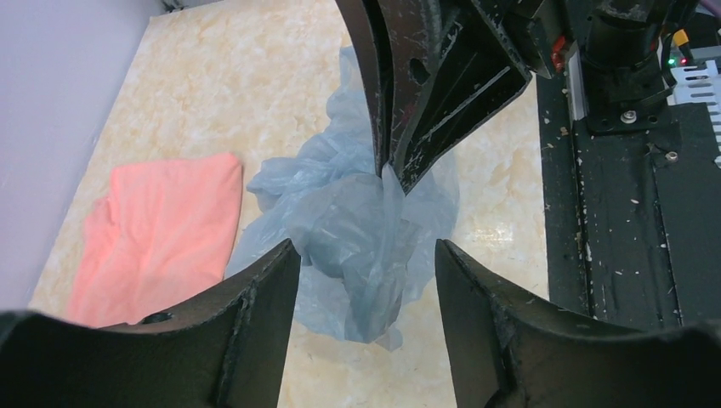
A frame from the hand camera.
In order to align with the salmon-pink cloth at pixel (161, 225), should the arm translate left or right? left
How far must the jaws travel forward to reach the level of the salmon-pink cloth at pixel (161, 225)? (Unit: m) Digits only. 0.212
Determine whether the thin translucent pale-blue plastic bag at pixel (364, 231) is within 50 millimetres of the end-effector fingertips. Yep
